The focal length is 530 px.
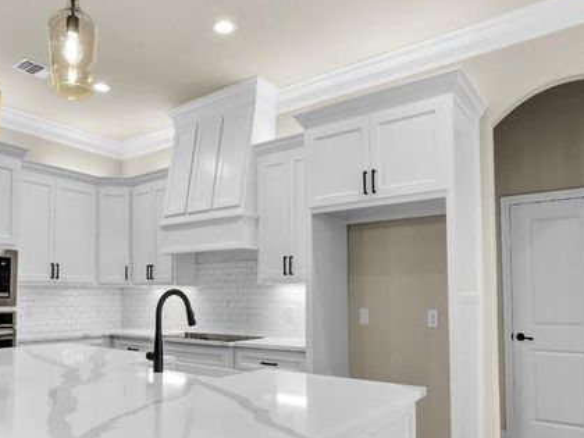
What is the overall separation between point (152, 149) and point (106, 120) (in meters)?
0.65

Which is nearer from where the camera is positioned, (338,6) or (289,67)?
(338,6)

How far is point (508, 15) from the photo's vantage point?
12.4 ft

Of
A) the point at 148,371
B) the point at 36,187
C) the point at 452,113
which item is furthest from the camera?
the point at 36,187

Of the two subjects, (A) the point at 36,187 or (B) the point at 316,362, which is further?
(A) the point at 36,187

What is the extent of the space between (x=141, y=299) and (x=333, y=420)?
4.58m

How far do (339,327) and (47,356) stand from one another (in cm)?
223

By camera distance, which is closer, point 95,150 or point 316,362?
point 316,362

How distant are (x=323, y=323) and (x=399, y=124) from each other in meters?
1.44

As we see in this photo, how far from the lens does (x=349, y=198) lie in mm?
3595

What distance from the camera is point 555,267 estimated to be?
4.76m

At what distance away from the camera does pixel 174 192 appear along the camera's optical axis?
15.9 ft

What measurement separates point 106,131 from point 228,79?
1.95m

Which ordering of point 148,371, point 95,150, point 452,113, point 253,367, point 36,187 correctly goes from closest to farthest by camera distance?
point 148,371
point 452,113
point 253,367
point 36,187
point 95,150

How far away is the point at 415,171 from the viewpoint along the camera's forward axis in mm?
3368

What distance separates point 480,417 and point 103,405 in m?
2.73

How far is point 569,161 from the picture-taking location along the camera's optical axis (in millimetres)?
4748

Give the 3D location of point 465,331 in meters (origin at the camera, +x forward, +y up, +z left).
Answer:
(3.28, -0.68, -1.00)

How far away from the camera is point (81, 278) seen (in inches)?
201

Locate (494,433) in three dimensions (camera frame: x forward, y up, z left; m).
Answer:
(3.60, -1.41, -1.30)

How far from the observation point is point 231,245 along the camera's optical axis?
4369mm

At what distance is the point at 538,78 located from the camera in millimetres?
3711

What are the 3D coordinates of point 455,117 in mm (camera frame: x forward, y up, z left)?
(3373, 577, -924)
